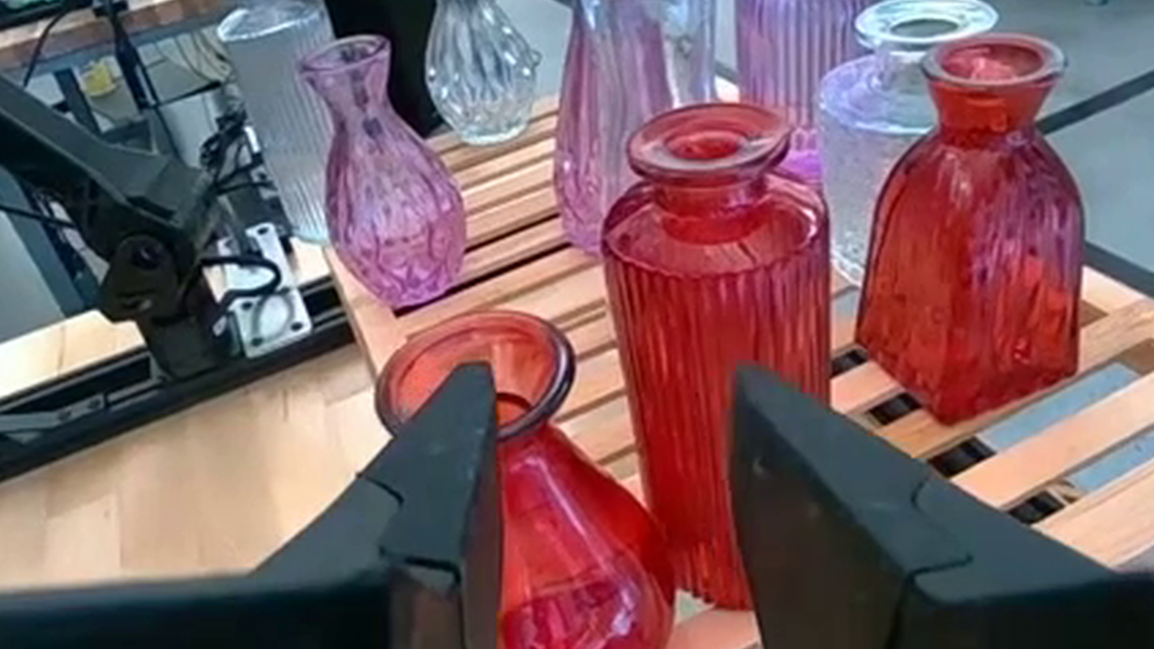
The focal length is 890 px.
(1) Which one is more distant from the lens: the red vase at x=967, y=325 or the small vase at x=396, y=216? Use a full sentence.
Solution: Comparing how far the red vase at x=967, y=325 and the small vase at x=396, y=216 are from the camera, the farther is the small vase.
(2) What is the longest measurement of the red vase at x=967, y=325? Use a full sentence.
Solution: Measured end to end, the red vase at x=967, y=325 is approximately 0.119 meters.
